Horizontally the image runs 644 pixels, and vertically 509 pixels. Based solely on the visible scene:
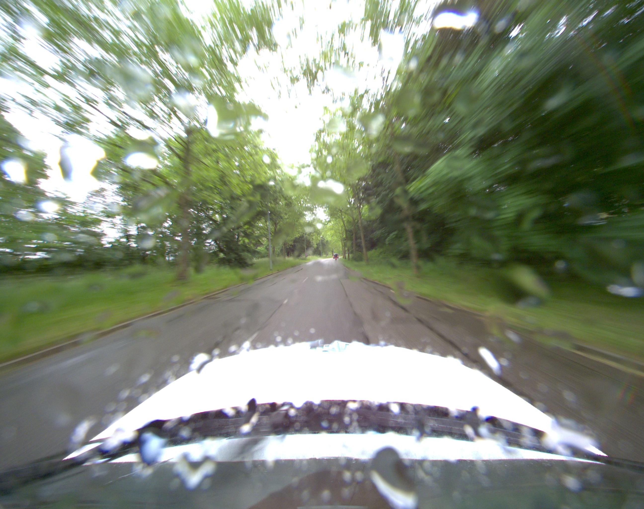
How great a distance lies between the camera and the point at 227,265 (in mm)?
22711

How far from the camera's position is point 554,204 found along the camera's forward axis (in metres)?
7.84

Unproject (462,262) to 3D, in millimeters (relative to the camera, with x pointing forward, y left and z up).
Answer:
(12091, -6832, -442)

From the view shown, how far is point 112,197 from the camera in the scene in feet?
60.0

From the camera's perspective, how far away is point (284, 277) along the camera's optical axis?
726 inches

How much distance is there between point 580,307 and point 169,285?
557 inches

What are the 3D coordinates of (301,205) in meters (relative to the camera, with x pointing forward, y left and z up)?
(34.98, 3.63, 6.82)

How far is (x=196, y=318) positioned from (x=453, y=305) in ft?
22.5

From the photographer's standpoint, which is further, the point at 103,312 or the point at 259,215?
the point at 259,215

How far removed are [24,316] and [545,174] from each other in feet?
44.9

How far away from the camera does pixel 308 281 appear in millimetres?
14475

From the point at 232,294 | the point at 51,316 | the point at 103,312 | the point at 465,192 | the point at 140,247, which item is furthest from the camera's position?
the point at 140,247

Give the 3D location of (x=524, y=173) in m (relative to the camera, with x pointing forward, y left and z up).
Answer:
(5.34, -4.39, 1.75)

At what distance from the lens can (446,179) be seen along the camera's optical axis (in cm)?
524

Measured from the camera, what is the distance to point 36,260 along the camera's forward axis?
66.2 ft

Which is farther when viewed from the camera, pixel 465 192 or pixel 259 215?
pixel 259 215

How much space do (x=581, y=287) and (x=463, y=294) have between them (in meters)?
2.42

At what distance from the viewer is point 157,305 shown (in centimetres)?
751

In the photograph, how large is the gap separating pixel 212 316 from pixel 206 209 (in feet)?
68.2

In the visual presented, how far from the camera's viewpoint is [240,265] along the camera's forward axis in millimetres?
23040

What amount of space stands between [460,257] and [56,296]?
1572cm

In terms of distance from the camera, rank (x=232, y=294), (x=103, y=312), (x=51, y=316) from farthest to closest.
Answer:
(x=232, y=294) → (x=103, y=312) → (x=51, y=316)

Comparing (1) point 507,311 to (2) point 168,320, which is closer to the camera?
(1) point 507,311
